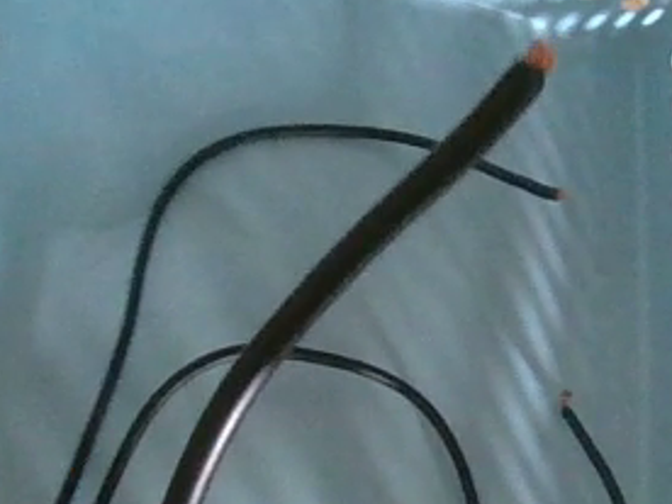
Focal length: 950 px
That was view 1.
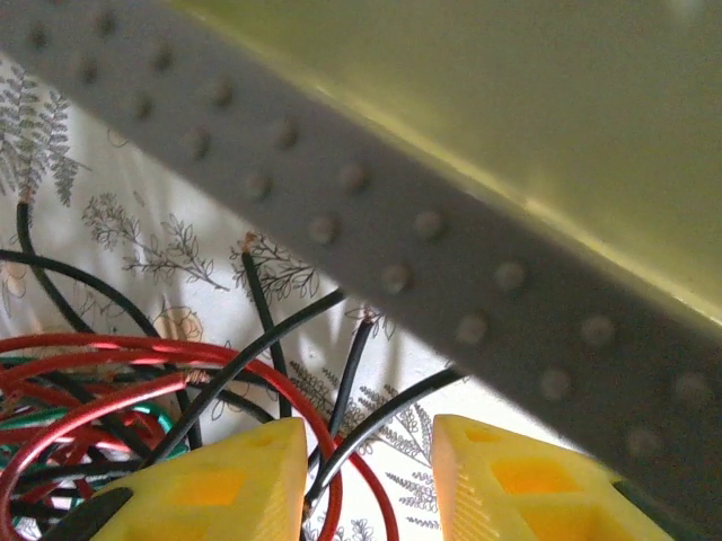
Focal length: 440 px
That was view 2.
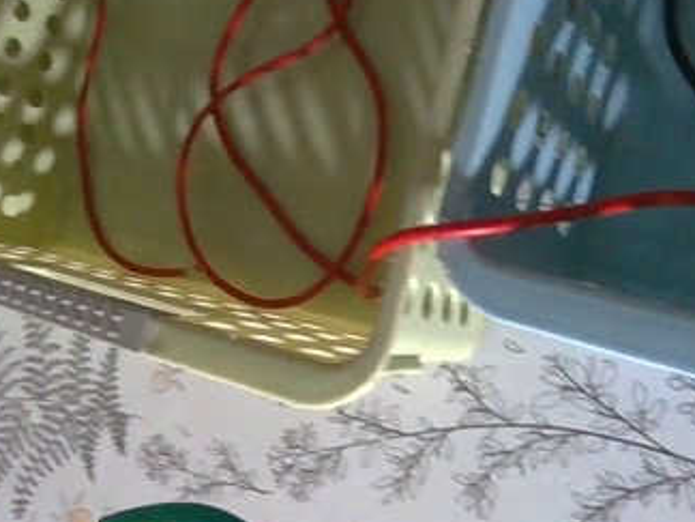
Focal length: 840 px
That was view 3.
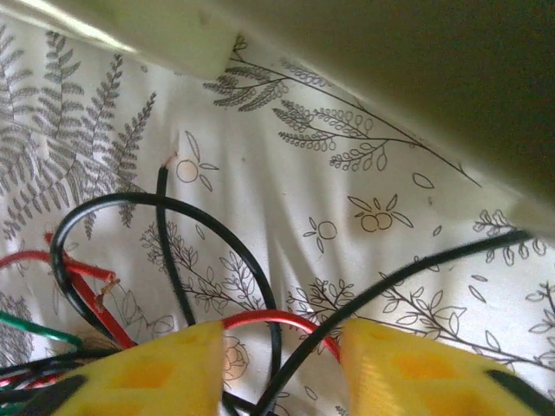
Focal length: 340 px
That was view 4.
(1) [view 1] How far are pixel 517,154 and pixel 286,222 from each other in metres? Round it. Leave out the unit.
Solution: 0.07
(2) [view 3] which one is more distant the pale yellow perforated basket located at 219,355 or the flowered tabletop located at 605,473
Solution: flowered tabletop
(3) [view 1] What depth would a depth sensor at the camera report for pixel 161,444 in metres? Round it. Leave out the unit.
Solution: 0.22
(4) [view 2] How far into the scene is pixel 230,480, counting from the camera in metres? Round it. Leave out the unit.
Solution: 0.07
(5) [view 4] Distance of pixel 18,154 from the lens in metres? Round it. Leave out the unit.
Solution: 0.14
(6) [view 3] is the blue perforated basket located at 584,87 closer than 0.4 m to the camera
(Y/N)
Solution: Y
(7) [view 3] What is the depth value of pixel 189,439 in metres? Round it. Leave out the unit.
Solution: 0.30
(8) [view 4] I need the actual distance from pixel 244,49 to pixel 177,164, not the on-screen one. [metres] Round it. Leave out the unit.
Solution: 0.04
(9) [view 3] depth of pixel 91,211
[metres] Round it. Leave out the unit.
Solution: 0.33
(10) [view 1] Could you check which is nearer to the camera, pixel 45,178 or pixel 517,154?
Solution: pixel 45,178
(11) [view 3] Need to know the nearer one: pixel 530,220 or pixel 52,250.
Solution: pixel 530,220
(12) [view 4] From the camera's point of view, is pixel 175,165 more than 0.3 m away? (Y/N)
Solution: N
